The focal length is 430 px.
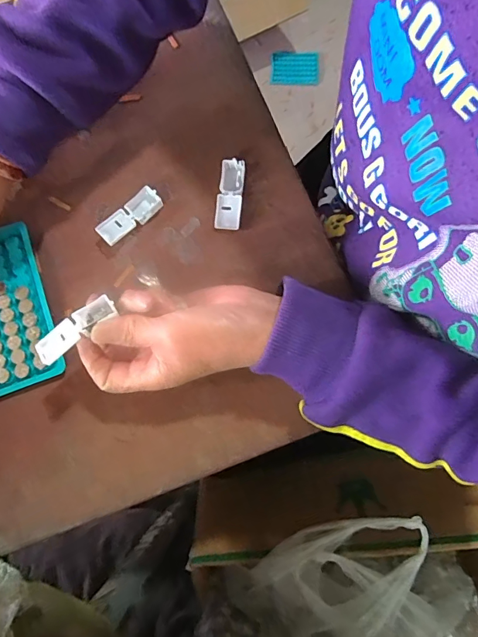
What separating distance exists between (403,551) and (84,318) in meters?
0.45

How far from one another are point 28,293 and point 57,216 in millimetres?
69

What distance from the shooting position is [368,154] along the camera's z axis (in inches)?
10.74

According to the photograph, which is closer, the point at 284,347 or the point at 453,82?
the point at 453,82

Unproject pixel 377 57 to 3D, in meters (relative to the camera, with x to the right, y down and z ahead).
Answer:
(0.075, -0.142, 0.232)

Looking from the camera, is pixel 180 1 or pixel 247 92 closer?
pixel 180 1

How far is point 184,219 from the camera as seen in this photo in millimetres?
347

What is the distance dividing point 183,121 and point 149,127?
1.17 inches

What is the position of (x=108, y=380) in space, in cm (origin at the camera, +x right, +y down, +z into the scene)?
(-8.8, 4.2, 28.7)

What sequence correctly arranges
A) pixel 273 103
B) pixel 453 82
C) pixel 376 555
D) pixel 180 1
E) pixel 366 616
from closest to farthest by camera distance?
pixel 453 82 < pixel 180 1 < pixel 366 616 < pixel 376 555 < pixel 273 103

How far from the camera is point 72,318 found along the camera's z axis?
27.7 cm

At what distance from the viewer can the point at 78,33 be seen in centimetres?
26.5

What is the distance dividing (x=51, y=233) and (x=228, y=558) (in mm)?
413

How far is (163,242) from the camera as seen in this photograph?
1.138 feet

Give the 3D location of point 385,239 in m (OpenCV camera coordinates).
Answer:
(0.105, -0.056, 0.306)

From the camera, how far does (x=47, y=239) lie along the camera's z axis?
353mm

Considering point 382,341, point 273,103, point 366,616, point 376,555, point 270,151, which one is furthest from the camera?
point 273,103

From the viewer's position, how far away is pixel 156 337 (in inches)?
10.32

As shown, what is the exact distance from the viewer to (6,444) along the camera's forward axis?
1.085 feet

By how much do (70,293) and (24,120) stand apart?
0.13 meters

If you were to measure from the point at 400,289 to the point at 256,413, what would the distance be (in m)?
0.14

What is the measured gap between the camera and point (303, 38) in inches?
47.79

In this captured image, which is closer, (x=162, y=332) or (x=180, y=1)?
(x=162, y=332)
